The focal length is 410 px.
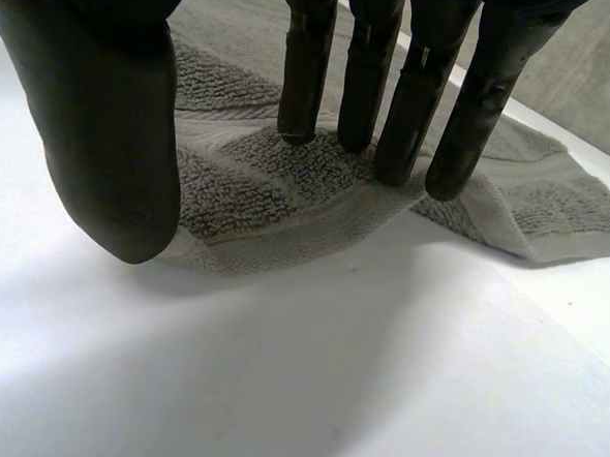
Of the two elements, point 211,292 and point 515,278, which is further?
point 515,278

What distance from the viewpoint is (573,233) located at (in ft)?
0.809

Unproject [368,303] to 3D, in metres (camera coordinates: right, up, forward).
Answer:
(0.021, -0.025, 0.136)

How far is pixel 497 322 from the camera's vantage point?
0.507 ft

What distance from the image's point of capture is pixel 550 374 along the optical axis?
5.63 inches

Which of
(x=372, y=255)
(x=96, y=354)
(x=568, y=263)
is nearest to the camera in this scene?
(x=96, y=354)

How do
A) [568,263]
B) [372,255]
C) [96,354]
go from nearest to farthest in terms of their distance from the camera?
[96,354]
[372,255]
[568,263]

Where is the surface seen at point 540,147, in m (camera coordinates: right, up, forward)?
(0.209, 0.072, 0.356)

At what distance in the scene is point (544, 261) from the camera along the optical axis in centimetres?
20.7

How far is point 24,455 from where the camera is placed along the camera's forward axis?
0.252ft

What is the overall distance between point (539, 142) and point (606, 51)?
0.343 metres

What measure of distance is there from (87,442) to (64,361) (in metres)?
0.019

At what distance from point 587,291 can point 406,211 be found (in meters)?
0.102

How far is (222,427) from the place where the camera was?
0.092 m

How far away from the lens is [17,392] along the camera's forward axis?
8.4 centimetres

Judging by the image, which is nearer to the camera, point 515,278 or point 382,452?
point 382,452

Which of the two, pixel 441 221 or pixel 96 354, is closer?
pixel 96 354

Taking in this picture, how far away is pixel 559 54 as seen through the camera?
0.608m

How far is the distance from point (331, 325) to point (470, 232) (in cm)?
10.8

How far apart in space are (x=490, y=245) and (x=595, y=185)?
17.7 cm

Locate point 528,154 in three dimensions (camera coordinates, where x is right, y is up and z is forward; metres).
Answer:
(0.187, 0.062, 0.337)

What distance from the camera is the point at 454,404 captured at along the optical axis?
0.119 metres

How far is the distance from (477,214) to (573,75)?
56.0cm
